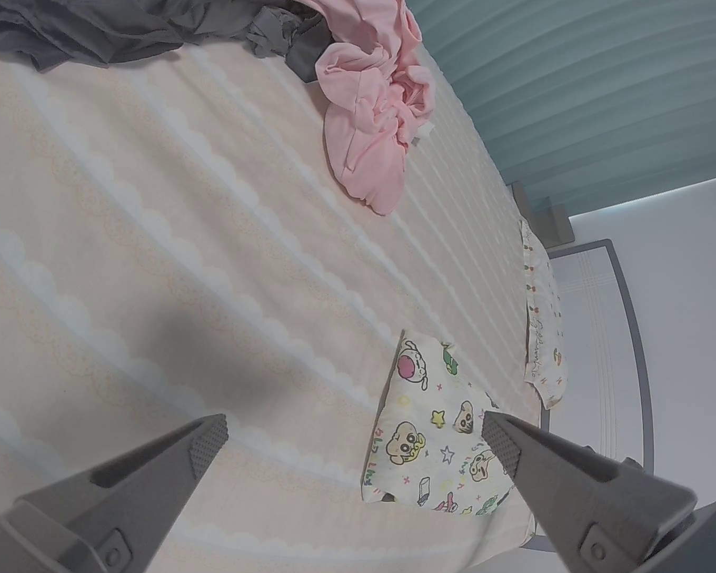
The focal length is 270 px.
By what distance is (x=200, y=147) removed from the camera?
0.185 meters

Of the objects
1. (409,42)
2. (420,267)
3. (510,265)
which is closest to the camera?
(409,42)

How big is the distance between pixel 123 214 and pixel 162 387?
113mm

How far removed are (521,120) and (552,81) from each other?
263mm

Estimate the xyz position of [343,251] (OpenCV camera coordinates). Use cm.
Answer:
(-1.5, -3.7, 28.4)

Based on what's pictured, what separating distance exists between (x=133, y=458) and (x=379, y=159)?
29.2 cm

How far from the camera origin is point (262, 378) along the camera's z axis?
0.190 meters

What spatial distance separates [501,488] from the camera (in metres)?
0.339

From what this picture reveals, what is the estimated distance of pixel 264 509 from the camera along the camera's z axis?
6.39 inches

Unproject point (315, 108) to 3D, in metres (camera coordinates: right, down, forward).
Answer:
(-0.052, -0.219, 0.296)

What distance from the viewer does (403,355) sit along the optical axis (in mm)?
302

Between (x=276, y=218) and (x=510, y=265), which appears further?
(x=510, y=265)

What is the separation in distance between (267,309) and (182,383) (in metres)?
0.083

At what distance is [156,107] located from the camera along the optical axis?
0.159 m

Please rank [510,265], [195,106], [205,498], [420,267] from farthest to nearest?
[510,265]
[420,267]
[195,106]
[205,498]

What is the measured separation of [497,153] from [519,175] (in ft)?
0.694

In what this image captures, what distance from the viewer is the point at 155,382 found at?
13.6 centimetres

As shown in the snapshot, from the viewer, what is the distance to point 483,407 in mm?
339

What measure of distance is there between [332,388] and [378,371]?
66mm

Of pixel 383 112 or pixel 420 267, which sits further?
pixel 420 267

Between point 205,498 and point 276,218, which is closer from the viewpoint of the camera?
point 205,498

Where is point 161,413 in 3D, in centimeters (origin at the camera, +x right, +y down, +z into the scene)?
(-11.9, 7.8, 13.4)

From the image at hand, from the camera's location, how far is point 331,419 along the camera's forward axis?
0.227 m
